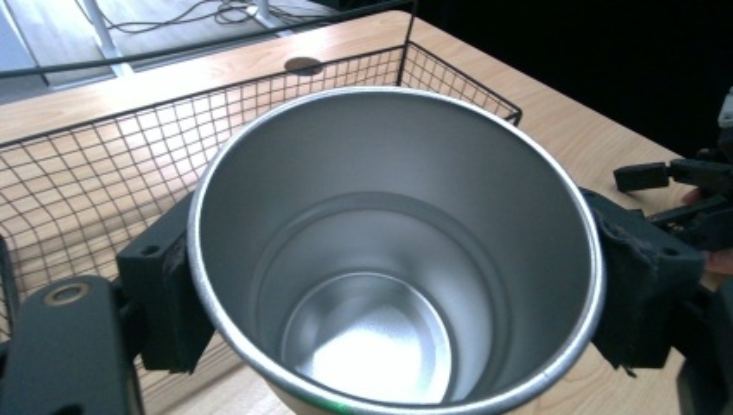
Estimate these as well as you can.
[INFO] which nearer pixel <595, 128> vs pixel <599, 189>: pixel <599, 189>
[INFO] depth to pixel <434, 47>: 22 inches
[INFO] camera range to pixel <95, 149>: 13 inches
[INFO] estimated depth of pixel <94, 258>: 10 inches
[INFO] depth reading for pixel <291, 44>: 20 inches
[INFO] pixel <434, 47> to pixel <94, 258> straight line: 19 inches
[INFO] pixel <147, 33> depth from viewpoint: 73 inches
